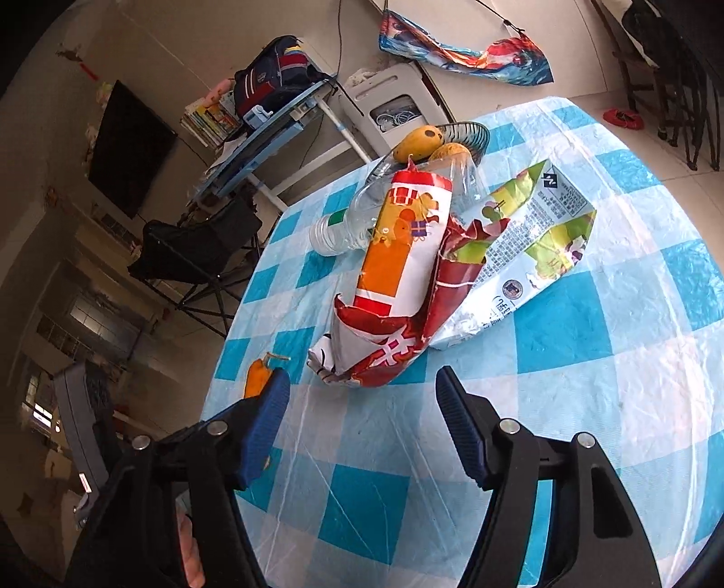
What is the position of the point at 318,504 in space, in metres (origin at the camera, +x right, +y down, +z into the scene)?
(-0.028, 0.129, 0.143)

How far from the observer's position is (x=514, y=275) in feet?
0.409

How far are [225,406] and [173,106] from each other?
1.828 m

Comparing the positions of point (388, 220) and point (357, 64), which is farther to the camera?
point (357, 64)

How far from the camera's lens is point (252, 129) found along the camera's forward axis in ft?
2.797

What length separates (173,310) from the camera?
2755 mm

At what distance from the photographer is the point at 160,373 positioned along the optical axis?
6.670ft

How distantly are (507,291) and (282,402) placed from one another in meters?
0.115

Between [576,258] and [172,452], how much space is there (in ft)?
0.640

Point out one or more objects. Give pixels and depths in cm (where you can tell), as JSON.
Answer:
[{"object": "dish", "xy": [470, 131], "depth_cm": 24.1}, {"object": "peel", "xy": [255, 377]}, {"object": "clear plastic bottle", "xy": [340, 230]}]

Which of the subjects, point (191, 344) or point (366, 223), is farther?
point (191, 344)

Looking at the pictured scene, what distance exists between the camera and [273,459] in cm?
18.4

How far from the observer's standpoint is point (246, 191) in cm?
103.1

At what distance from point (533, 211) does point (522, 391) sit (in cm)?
9.5

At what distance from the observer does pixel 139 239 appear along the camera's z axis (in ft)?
7.151

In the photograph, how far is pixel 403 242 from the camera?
117mm

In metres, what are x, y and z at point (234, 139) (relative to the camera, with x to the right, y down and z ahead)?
(-0.681, -0.874, 1.176)

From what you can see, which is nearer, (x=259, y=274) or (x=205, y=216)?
(x=259, y=274)
